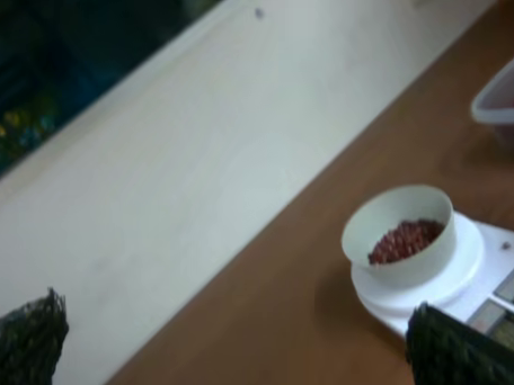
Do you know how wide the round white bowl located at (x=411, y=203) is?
about 0.11 metres
